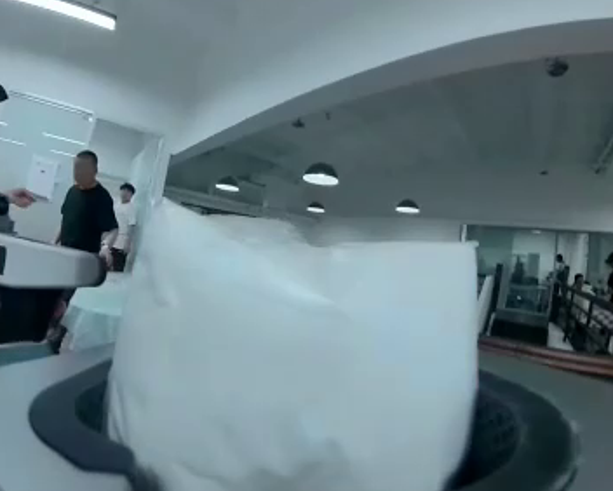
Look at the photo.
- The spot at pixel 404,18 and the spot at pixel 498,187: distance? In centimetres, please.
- Roughly 522.9 centimetres in a straight line.
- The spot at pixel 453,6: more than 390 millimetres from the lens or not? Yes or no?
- Yes
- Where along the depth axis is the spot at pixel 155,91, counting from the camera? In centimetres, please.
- 271.8 centimetres.
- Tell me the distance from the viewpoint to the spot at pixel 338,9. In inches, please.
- It's 53.5 inches away.
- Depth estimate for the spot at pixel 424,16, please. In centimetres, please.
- About 93.8 centimetres from the camera.
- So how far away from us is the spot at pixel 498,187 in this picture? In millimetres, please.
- Roughly 4826 millimetres.
